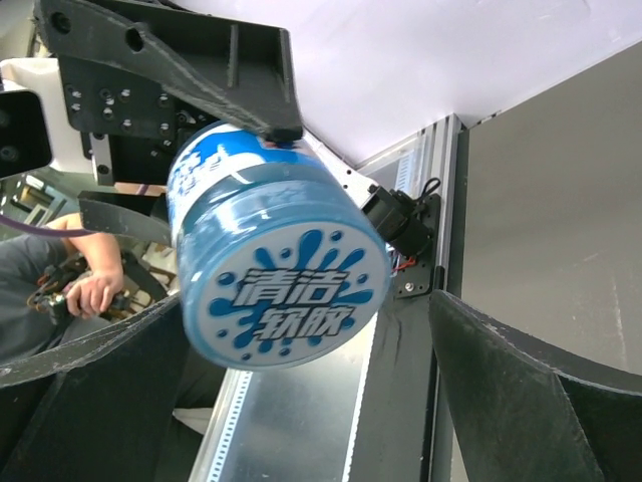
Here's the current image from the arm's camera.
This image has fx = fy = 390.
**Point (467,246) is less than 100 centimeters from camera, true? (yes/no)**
Yes

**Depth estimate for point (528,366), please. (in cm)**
~8.0 centimeters

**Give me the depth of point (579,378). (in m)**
~0.070 meters

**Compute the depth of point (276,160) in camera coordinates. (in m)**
~0.117 meters

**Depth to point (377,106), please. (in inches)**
~33.4 inches

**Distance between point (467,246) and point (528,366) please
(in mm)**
~557 millimeters

